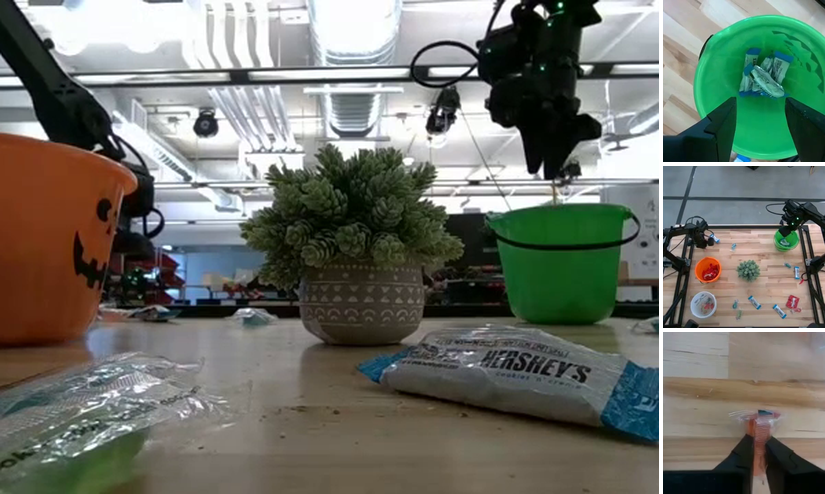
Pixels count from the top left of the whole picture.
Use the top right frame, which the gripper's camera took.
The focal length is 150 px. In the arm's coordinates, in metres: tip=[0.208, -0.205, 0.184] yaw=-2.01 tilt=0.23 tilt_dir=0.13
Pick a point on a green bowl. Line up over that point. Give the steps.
Green bowl: pixel (811, 90)
Going straight down, the gripper lands at: (768, 77)
Offset right in the image ≈ 0.062 m
Offset up in the image ≈ -0.013 m
Image right, in the arm's axes = (cos(yaw), sin(yaw)) = (cos(-2.01), sin(-2.01)) = (-0.425, -0.905)
Image up, in the arm's axes = (-sin(yaw), cos(yaw)) = (0.905, -0.425)
Move = offset right × image right + offset up × image up = 0.062 × (-0.425, -0.905) + (-0.013) × (0.905, -0.425) = (-0.038, -0.051) m
Goal = tip + move = (0.208, -0.205) + (-0.038, -0.051) = (0.170, -0.256) m
Length of the move = √((-0.038)² + (-0.051)²) = 0.064 m
Already lined up (within 0.02 m)? 0.064 ≥ 0.02, so no
